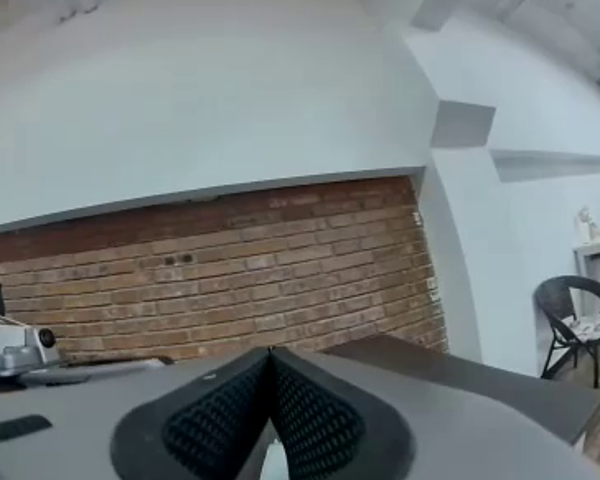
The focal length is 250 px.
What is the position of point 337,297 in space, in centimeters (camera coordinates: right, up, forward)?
(15.3, -23.6, 101.0)

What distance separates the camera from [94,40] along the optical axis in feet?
2.781

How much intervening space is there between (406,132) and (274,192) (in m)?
0.676

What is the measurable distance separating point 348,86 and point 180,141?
805 millimetres

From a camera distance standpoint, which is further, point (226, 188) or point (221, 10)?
point (221, 10)

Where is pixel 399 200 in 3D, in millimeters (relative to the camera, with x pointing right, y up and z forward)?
(480, 185, 1154)

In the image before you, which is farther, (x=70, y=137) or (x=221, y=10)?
(x=221, y=10)

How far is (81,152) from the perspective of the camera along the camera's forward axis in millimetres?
760

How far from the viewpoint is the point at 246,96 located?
94.1 centimetres

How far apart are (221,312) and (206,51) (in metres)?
1.188

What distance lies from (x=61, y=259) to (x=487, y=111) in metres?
2.052

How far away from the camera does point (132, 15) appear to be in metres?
0.917

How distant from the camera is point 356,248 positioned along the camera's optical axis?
1.067 meters

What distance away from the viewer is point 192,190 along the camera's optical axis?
83.7 centimetres

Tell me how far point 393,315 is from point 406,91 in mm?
1033

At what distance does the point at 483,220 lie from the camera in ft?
3.277

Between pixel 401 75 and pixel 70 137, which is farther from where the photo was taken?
pixel 401 75

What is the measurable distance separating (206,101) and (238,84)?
16.1cm

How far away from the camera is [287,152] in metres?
0.930

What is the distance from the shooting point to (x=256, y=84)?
0.960 metres

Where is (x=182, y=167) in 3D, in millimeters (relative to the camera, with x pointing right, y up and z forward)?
(-436, 269, 838)
